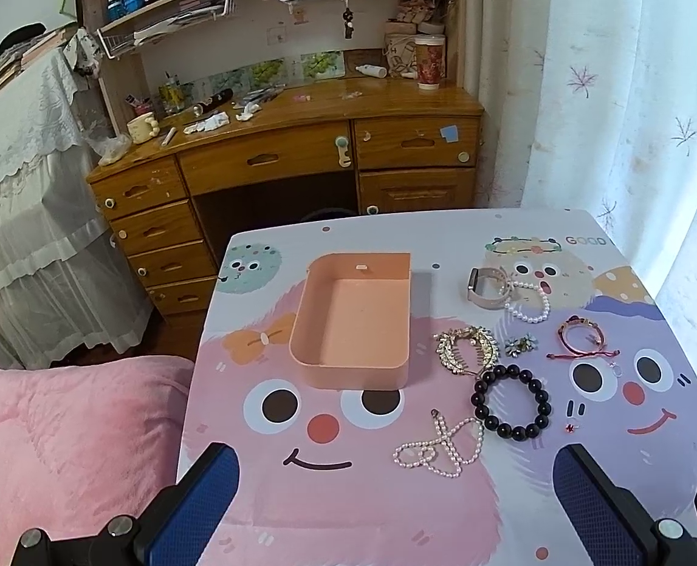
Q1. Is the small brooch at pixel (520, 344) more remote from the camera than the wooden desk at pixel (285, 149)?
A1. No.

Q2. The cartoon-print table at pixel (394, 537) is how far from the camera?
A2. 27.4 centimetres.

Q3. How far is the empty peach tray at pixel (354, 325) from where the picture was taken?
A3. 45.9 centimetres.

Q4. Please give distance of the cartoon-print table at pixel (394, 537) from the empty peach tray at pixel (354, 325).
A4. 25.4 centimetres.

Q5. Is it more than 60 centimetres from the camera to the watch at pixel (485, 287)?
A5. No.

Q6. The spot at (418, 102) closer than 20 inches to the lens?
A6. No.

